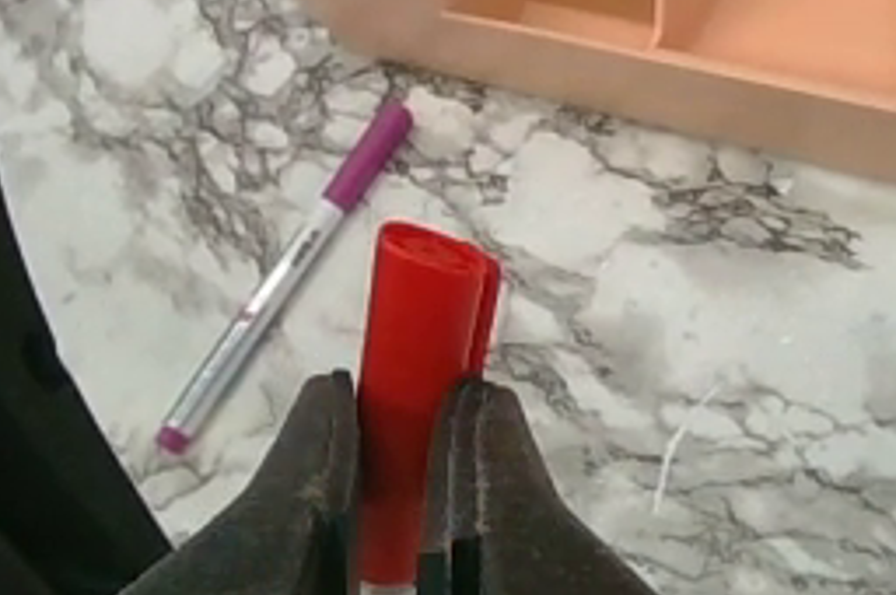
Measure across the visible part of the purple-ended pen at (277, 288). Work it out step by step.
Physical size ≈ 14.3 cm
Endpoints: (164, 454), (404, 105)
Apparent size = √((404 − 164)² + (454 − 105)²) = 424 px
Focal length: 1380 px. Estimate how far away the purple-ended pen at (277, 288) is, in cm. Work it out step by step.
Distance = focal length × physical size ÷ apparent size = 1380 × 14.3 ÷ 424 = 46.5 cm
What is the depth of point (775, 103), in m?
0.378
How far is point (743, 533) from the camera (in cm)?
35.5
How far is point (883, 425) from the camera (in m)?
0.351
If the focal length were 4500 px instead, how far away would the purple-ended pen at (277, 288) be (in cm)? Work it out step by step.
Distance = focal length × physical size ÷ apparent size = 4500 × 14.3 ÷ 424 = 151.8 cm
